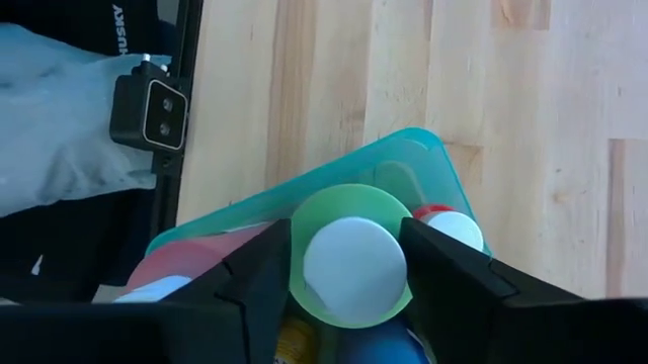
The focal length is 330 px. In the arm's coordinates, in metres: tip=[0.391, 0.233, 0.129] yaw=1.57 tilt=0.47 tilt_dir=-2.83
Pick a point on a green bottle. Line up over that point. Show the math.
Green bottle: pixel (352, 268)
Going straight down, the gripper lands at: (354, 234)
Error right in the image ≈ 0.001 m
Error up in the image ≈ -0.008 m
Image right, in the arm's axes = (cos(yaw), sin(yaw)) = (cos(1.57), sin(1.57)) = (0.001, 1.000)
Image up, in the arm's axes = (-sin(yaw), cos(yaw)) = (-1.000, 0.001)
Move = error right × image right + error up × image up = 0.001 × (0.001, 1.000) + (-0.008) × (-1.000, 0.001) = (0.008, 0.001) m
Target = tip + move = (0.391, 0.233) + (0.008, 0.001) = (0.399, 0.234) m
Length of the move = √(0.008² + 0.001²) = 0.008 m
Lined up before the move (within 0.02 m)? 0.008 < 0.02, so yes
